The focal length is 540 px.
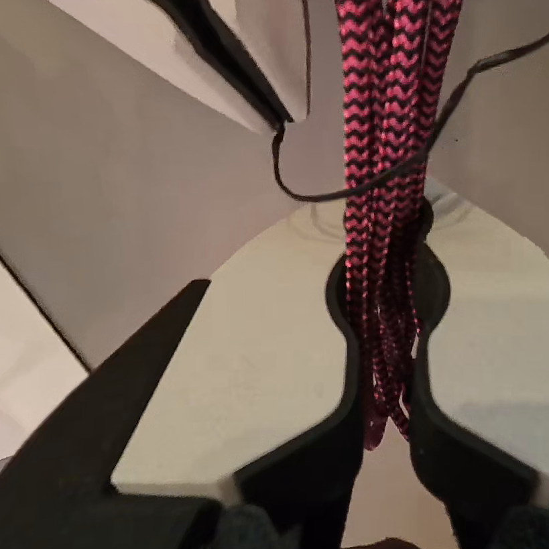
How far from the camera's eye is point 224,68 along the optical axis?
3.69 inches

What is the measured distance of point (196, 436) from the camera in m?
0.07

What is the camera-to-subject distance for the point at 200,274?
0.34 meters

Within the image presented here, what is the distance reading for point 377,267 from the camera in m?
0.10

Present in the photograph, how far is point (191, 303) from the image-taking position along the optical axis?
9.4 centimetres

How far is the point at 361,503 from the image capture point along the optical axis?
15.51 inches

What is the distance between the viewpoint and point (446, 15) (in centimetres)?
7.5

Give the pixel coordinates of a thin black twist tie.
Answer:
(373, 184)

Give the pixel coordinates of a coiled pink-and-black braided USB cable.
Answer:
(385,74)

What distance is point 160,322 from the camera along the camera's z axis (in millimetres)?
92
